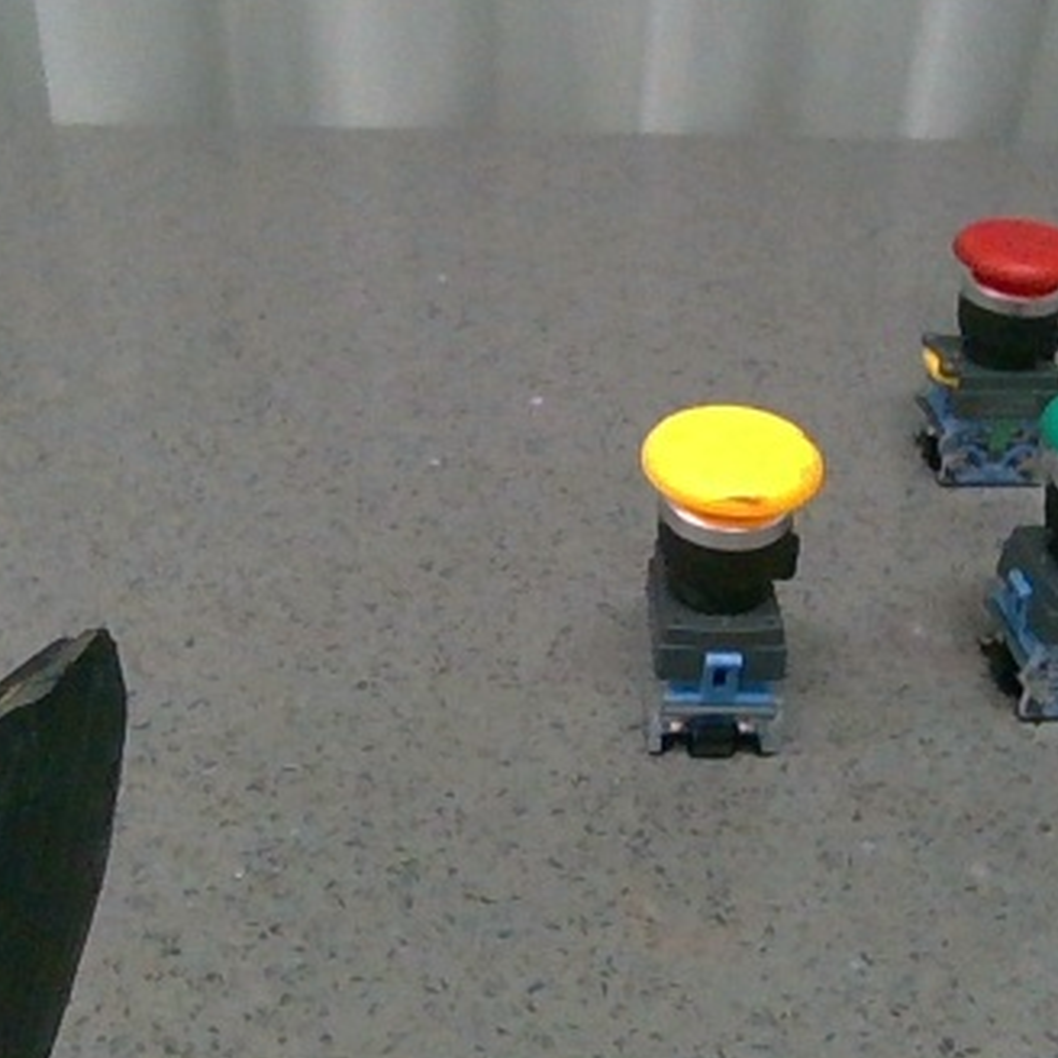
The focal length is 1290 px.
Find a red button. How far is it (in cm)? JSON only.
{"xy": [1014, 256], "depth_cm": 36.3}
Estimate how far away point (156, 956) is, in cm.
24.8
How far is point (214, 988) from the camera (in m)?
0.242
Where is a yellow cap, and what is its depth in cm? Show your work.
Pixel: (733, 466)
Opposite edges: (643, 466), (820, 466)
Apparent span = 820 - 643 = 177 px
Real span ≈ 3.7 cm
Distance = focal length * real span / apparent span = 1290 * 3.7 / 177 = 27.0 cm
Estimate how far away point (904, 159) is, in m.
0.681
